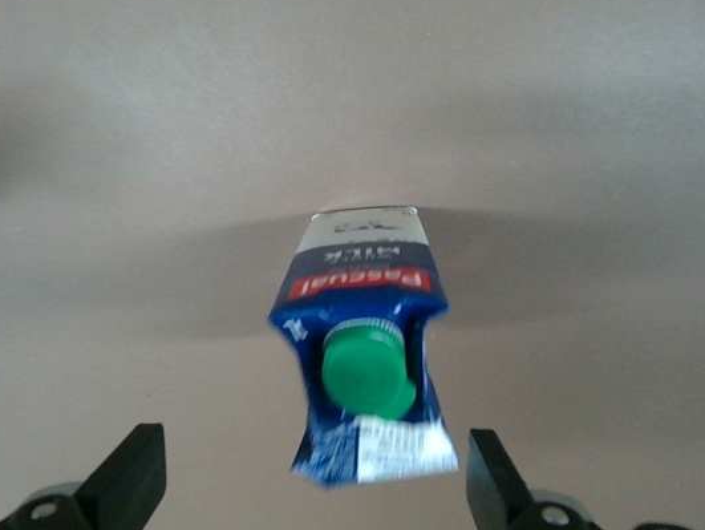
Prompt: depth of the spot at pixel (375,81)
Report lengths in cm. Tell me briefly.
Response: The spot at pixel (375,81) sits about 33.9 centimetres away.

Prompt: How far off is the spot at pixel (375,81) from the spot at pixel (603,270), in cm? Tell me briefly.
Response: They're about 21.2 centimetres apart.

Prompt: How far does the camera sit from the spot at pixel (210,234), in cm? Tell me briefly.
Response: 37.2 centimetres, roughly.

